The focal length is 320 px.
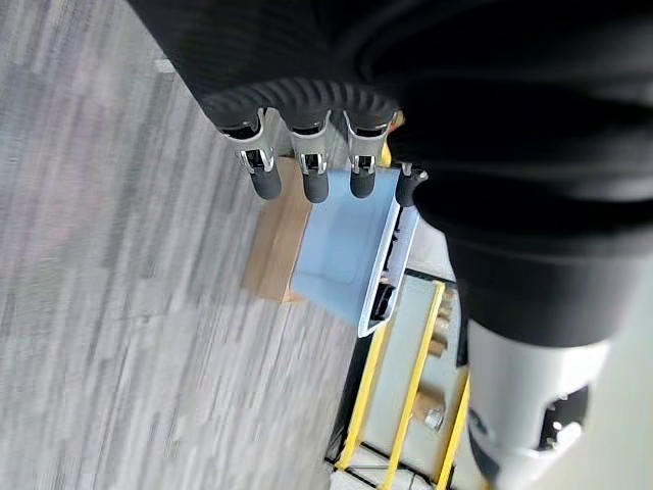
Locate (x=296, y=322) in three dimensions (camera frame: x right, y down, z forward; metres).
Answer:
(-0.127, 0.200, 1.083)

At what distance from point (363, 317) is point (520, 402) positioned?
63.3 centimetres

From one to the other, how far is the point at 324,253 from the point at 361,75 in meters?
0.72

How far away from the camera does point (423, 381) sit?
5.705ft

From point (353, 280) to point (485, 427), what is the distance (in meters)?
0.66

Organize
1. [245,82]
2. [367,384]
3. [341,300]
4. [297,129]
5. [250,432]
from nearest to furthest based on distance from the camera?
[245,82] < [297,129] < [341,300] < [250,432] < [367,384]

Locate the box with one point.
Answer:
[347,250]

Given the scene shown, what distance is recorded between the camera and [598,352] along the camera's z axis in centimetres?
6.1

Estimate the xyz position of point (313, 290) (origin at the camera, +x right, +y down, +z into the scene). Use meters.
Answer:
(-0.049, 0.067, 0.784)

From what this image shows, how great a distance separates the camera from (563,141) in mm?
47

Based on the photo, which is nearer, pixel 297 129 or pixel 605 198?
pixel 605 198

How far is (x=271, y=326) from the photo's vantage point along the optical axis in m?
0.97

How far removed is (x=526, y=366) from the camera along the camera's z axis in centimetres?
6.4

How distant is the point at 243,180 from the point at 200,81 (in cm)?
66.9

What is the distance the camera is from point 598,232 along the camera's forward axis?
0.05 metres

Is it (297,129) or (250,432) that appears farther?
(250,432)

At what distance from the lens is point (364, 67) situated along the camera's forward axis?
0.06 metres

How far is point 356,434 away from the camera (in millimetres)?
1729
